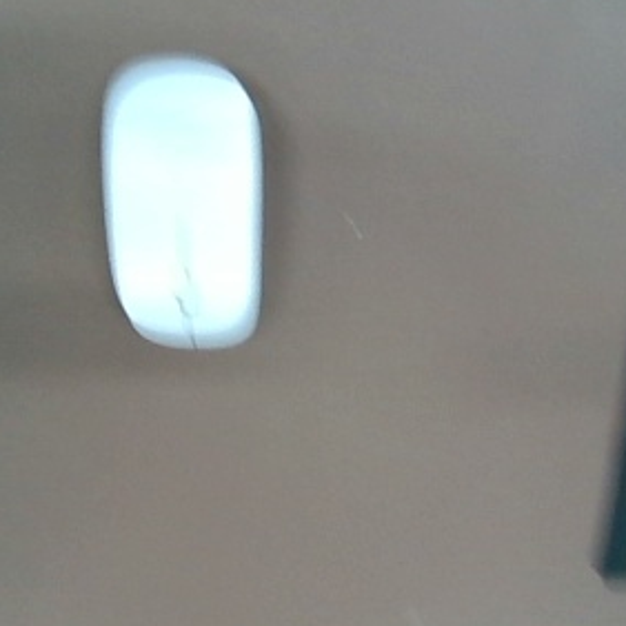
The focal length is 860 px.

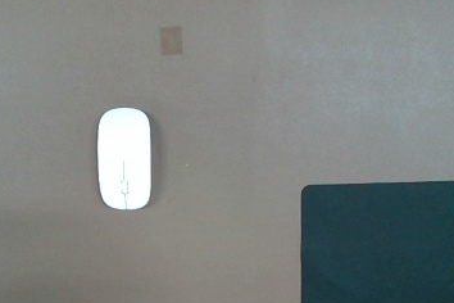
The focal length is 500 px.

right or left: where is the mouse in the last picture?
left
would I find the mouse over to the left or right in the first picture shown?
left
